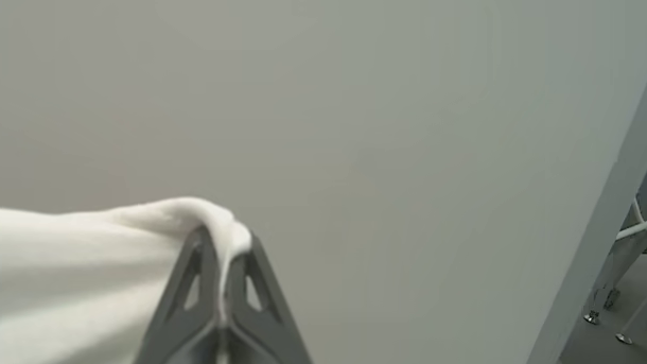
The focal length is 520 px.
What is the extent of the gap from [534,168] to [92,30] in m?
0.37

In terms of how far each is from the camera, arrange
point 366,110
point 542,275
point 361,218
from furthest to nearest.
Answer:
point 542,275 > point 361,218 > point 366,110

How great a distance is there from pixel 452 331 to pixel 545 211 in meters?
0.14

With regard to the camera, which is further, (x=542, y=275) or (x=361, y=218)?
(x=542, y=275)

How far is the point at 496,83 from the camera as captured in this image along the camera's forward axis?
42.9 cm

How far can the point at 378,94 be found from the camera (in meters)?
0.42

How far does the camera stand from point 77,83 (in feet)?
1.26

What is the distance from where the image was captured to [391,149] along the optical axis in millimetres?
441

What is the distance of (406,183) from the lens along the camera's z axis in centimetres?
45.5

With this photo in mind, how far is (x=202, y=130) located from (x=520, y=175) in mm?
261

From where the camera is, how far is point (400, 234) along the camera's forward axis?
0.48 m

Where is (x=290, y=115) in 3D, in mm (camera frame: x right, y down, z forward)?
(-27, -53, 419)

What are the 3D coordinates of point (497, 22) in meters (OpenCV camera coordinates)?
(0.122, -0.114, 0.410)

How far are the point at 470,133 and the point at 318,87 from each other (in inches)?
4.95

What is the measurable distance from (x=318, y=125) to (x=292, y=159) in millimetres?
36

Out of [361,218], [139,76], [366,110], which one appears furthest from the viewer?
[361,218]

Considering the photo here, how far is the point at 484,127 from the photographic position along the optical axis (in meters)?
0.44

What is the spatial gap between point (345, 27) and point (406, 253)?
8.10 inches

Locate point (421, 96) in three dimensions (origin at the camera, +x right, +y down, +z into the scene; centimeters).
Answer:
(7.3, -6.5, 42.6)

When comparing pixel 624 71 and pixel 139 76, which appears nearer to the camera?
pixel 139 76

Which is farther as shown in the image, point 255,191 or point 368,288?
point 368,288

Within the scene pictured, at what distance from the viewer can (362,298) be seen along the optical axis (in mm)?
501

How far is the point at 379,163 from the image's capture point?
44.6cm
